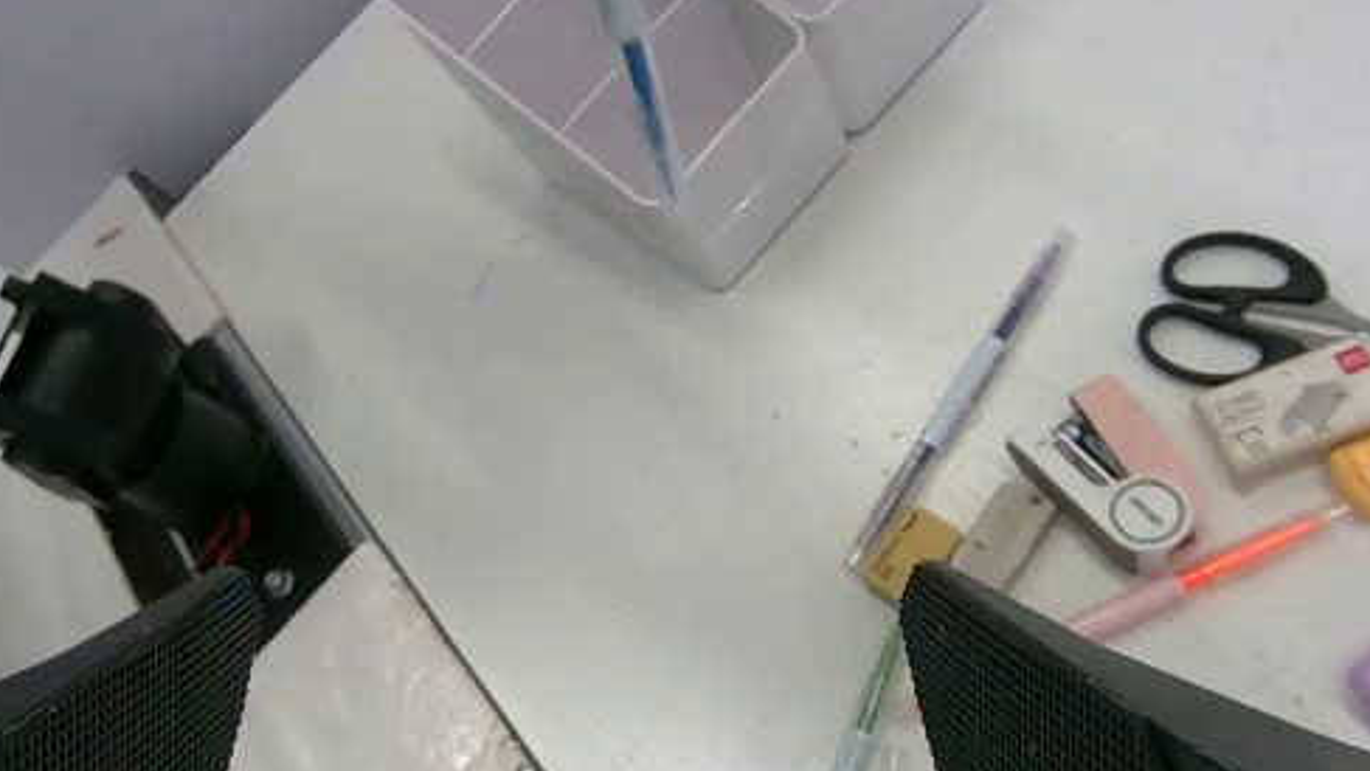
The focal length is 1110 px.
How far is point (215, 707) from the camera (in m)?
0.132
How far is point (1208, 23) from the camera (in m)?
0.431
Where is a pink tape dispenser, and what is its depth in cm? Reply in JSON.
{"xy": [1115, 482], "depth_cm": 35.6}
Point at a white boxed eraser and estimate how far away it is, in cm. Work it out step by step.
Location: (1284, 417)
Edges: (1288, 361), (1325, 449)
Apparent span = √((1325 − 1288)² + (449 − 361)²) = 95 px
True span ≈ 3.0 cm
Distance from the camera = focal length × true span / apparent span = 1110 × 3.0 / 95 = 35.1 cm
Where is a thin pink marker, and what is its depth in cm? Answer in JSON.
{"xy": [1213, 572], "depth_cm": 34.3}
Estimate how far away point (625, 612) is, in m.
0.441
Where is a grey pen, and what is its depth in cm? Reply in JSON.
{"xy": [966, 386], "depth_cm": 40.7}
